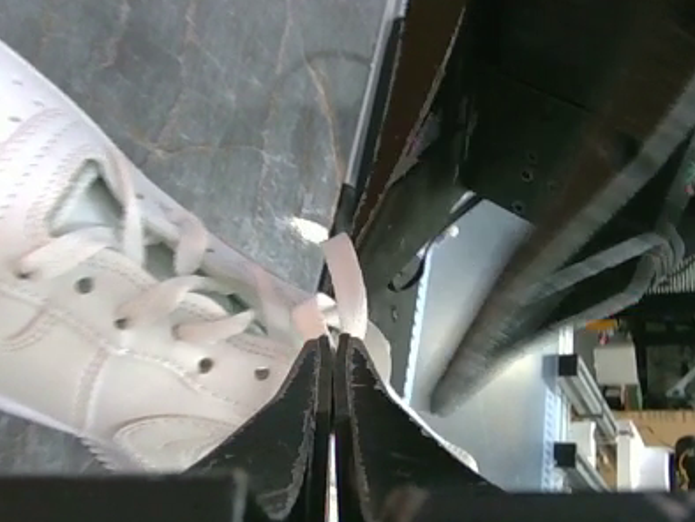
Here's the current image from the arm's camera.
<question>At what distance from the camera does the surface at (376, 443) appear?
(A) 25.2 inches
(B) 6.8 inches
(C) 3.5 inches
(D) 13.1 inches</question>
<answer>C</answer>
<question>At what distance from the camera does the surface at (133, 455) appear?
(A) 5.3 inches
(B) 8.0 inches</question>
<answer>B</answer>
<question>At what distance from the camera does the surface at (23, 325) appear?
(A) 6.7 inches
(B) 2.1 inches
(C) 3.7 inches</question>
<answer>A</answer>
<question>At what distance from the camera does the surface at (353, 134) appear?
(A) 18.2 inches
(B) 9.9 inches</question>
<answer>A</answer>
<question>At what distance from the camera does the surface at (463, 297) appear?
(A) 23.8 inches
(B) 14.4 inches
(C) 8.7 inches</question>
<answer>A</answer>
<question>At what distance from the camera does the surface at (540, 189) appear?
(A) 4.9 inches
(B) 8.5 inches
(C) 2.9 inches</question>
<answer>B</answer>
